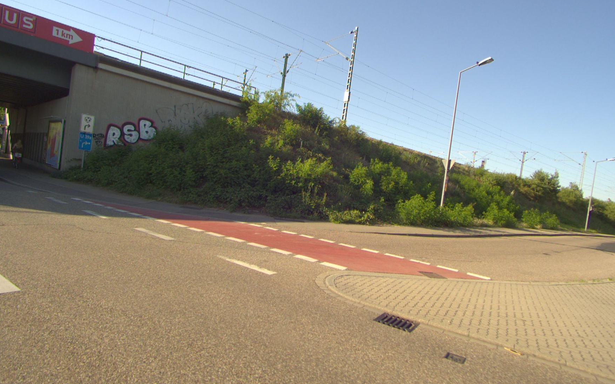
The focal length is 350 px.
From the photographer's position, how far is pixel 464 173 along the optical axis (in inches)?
1580

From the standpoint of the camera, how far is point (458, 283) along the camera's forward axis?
7169 millimetres

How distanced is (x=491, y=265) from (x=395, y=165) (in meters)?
18.4

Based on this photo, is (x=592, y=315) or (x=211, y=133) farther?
(x=211, y=133)

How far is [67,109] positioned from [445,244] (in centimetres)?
2081

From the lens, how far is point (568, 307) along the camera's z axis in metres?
6.37

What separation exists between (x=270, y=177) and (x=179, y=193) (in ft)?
14.4

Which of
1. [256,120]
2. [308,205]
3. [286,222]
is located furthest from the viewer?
[256,120]

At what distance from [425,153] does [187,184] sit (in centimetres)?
2817

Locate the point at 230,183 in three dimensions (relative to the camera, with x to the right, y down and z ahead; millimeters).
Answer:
(-3646, -395, 16412)

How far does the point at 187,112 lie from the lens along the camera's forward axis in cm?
2290

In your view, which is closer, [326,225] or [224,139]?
[326,225]

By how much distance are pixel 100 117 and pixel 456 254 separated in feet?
64.6

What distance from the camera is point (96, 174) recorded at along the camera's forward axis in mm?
17429

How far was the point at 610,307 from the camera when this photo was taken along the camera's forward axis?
6.92 metres

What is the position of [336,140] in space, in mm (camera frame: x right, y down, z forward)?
(2085, -3518, 24704)

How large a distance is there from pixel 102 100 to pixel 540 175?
5649 centimetres

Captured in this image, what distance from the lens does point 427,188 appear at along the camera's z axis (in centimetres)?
2533

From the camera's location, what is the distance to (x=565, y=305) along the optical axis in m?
6.47

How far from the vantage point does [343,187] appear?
59.7 feet

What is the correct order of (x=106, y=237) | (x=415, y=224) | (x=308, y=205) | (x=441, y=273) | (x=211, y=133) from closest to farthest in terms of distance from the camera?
(x=106, y=237), (x=441, y=273), (x=308, y=205), (x=415, y=224), (x=211, y=133)

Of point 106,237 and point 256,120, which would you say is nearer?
point 106,237

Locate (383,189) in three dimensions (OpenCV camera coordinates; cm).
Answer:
(469, -15, 2144)
